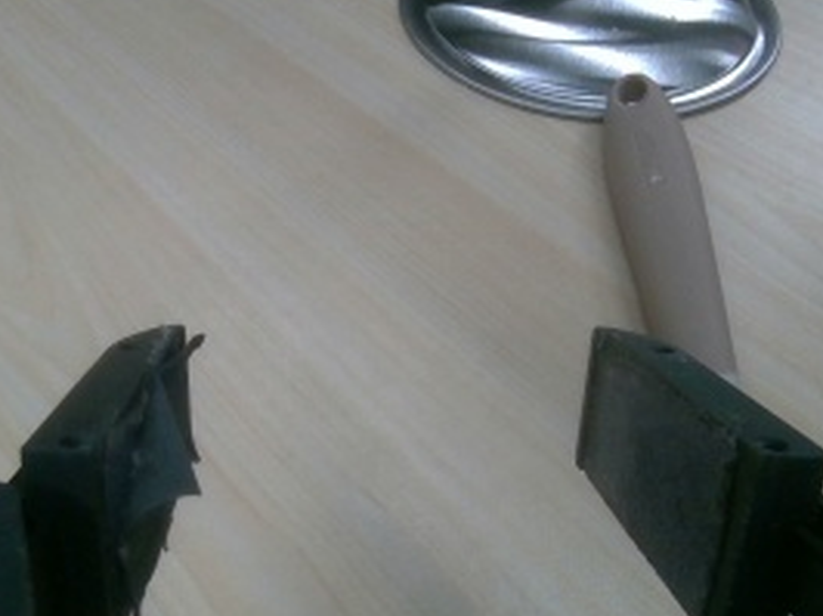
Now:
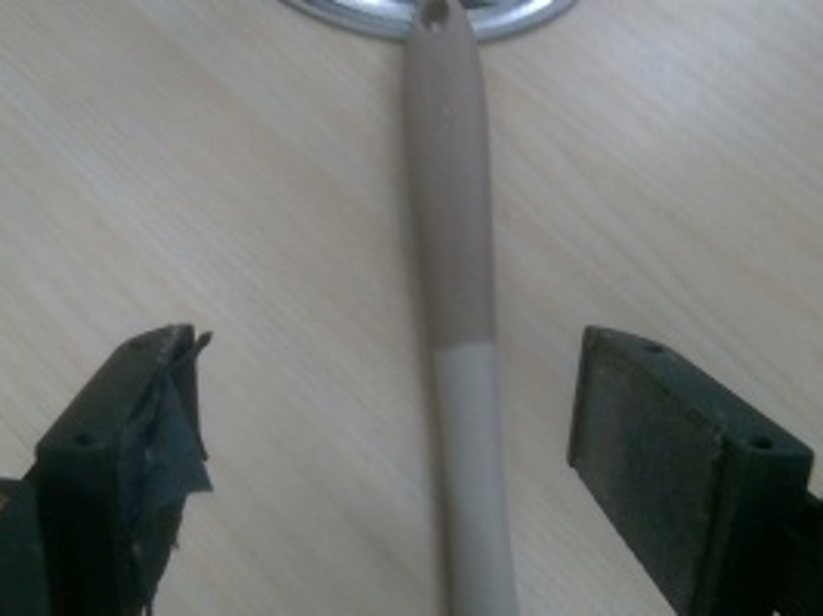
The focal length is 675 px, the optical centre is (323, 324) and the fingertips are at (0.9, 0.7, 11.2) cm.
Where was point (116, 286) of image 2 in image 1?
[356, 327]
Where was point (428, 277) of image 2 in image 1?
[655, 320]
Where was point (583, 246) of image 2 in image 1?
[807, 292]
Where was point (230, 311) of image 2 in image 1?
[463, 350]
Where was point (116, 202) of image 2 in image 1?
[351, 257]
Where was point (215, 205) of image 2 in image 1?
[439, 260]
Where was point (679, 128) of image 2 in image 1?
out of view
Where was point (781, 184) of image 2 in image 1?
out of view
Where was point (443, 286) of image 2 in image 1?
[673, 327]
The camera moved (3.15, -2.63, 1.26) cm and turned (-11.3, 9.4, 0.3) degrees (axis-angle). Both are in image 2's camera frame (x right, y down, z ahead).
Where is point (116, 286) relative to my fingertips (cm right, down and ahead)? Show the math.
In image 1: (356, 327)
Lens distortion: small
With the camera's turn undone = (356, 327) rotated by (11.3, -9.4, -0.3) degrees = (244, 192)
Parallax in x = 244 - 116 = 128 px
Pixels from centre = 244 - 323 = -79 px
Depth = (focal length * move right - pixels from centre * move ahead) / parallax = (675 * 3.15 - (-79) * 1.26) / 128 = (2126.25 - (-99.54)) / 128 = 2225.79 / 128 = 17.4 cm
Right of the camera = (x - centre x) * depth / focal length = (116 - 323) * 17.4 / 675 = -5.3 cm
Down from the camera = (y - centre y) * depth / focal length = (286 - 324) * 17.4 / 675 = -1.0 cm
From the fingertips = (right, down, depth) - fingertips = (-5.3, -1.0, 17.4) - (0.9, 0.7, 11.2) = (-6.2, -1.7, 6.2) cm
Between the fingers? no
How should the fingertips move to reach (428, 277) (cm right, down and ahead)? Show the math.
In image 1: (655, 320)
Lens distortion: small
With the camera's turn undone = (655, 320) rotated by (11.3, -9.4, -0.3) degrees = (531, 188)
Parallax in x = 531 - 428 = 103 px
Pixels from centre = 531 - 323 = 208 px
Depth = (focal length * move right - pixels from centre * move ahead) / parallax = (675 * 3.15 - 208 * 1.26) / 103 = (2126.25 - 262.08) / 103 = 1864.17 / 103 = 18.1 cm
Right of the camera = (x - centre x) * depth / focal length = (428 - 323) * 18.1 / 675 = 2.8 cm
Down from the camera = (y - centre y) * depth / focal length = (277 - 324) * 18.1 / 675 = -1.3 cm
From the fingertips = (right, down, depth) - fingertips = (2.8, -1.3, 18.1) - (0.9, 0.7, 11.2) = (1.9, -2.0, 6.9) cm
Between the fingers? no
